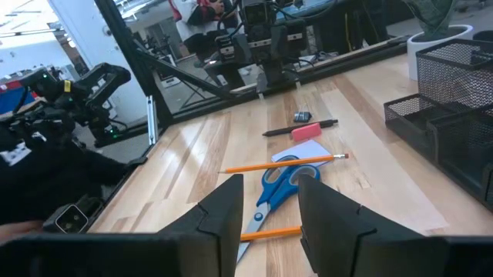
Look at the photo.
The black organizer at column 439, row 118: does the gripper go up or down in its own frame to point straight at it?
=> down
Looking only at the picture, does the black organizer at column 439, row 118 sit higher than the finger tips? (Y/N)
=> Y
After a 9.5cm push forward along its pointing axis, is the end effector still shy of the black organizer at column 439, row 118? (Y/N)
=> Y
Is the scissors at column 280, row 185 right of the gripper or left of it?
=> right
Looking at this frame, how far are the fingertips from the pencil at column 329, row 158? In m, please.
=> approximately 0.263m
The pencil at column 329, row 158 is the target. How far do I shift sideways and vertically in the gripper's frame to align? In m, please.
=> right 0.104m, down 0.092m
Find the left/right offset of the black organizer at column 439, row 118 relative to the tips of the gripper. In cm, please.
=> right 20.4cm
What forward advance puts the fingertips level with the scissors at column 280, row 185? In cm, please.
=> approximately 20.4cm
